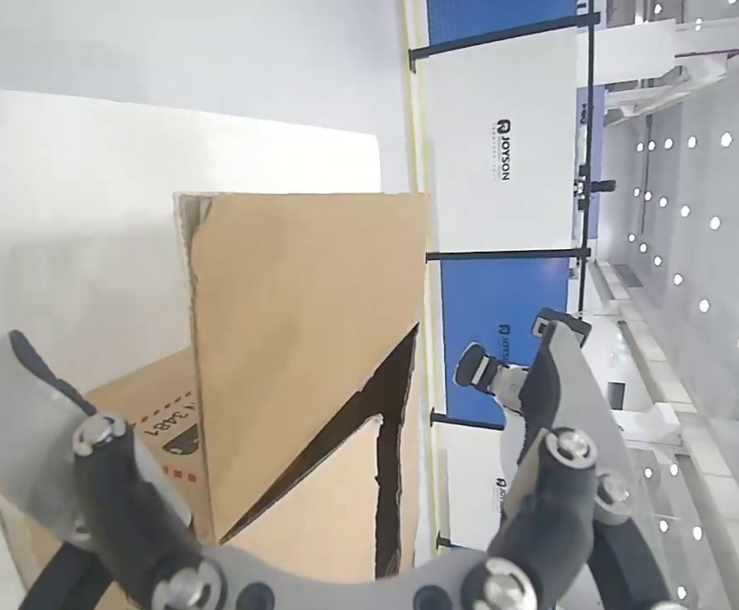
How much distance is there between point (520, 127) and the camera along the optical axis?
2661 millimetres

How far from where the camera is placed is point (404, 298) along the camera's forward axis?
321 millimetres

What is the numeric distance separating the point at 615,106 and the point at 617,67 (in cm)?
98.3

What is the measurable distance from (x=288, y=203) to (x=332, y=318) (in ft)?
0.223

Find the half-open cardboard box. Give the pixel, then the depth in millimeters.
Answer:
(306, 299), 173 millimeters

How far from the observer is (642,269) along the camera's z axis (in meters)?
6.603

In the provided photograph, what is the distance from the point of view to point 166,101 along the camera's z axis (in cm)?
101.5

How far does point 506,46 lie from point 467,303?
5.607 ft

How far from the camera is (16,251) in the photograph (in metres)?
0.210

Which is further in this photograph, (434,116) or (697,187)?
(697,187)

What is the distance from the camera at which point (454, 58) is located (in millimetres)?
2703

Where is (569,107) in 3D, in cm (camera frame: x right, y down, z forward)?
(120.6, -119.2, 253.6)

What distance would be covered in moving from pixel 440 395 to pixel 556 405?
12.051 feet

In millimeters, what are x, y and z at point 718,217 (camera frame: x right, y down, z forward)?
(4606, -1156, 5506)

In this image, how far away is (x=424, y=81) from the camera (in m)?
2.824

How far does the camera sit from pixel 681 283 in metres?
6.277

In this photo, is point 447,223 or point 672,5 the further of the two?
point 672,5

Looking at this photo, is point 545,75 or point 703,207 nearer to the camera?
point 545,75
